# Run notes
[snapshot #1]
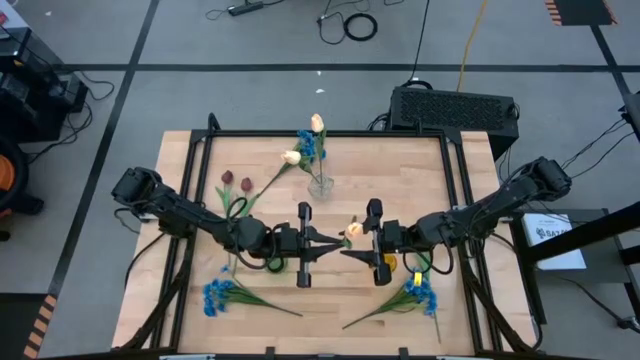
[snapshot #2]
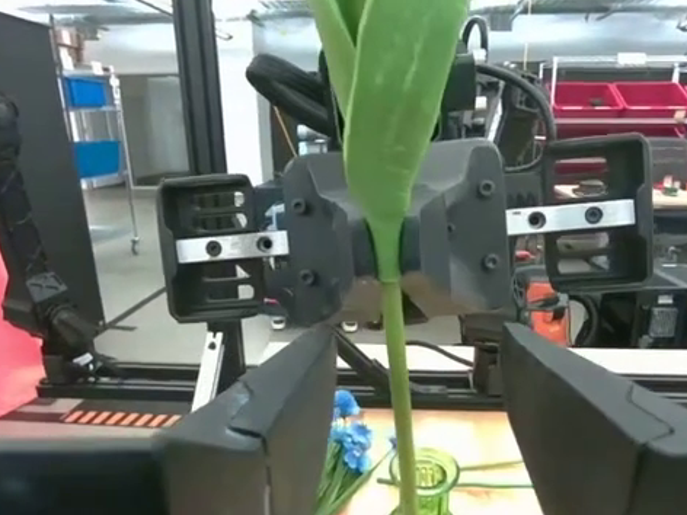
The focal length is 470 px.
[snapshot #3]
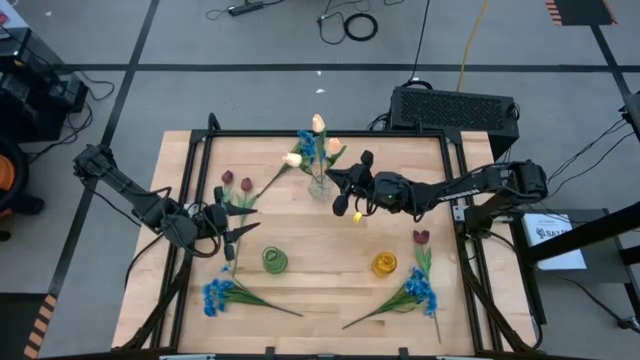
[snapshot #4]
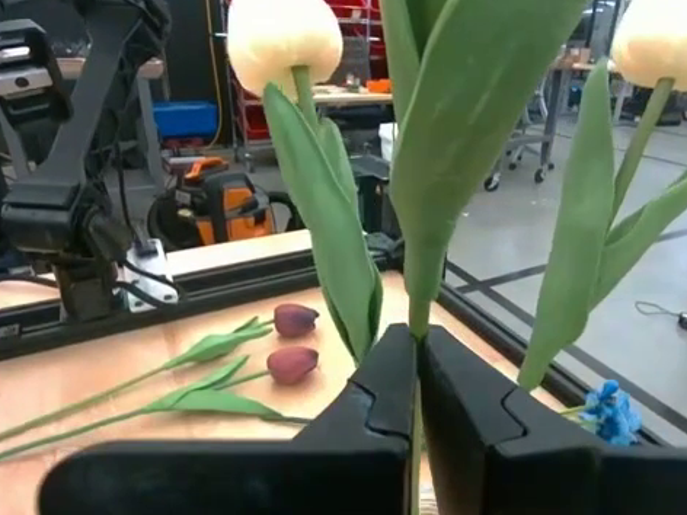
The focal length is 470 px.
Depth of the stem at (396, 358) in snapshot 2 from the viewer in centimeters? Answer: Maybe 11.6 cm.
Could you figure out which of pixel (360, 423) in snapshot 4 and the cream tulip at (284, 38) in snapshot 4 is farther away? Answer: The cream tulip at (284, 38) in snapshot 4 is more distant.
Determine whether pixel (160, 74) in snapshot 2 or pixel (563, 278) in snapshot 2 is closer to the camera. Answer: That would be pixel (563, 278) in snapshot 2.
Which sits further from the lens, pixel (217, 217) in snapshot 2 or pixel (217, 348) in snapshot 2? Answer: That's pixel (217, 348) in snapshot 2.
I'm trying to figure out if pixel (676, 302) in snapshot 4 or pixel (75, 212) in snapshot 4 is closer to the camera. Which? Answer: The closer one is pixel (75, 212) in snapshot 4.
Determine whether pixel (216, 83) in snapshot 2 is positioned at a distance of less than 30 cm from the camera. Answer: no
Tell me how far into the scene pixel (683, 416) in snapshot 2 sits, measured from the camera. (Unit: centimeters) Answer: 6.1 cm from the camera.
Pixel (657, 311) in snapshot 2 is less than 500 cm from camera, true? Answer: yes
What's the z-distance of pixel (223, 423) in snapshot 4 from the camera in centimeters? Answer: About 39.7 cm from the camera.
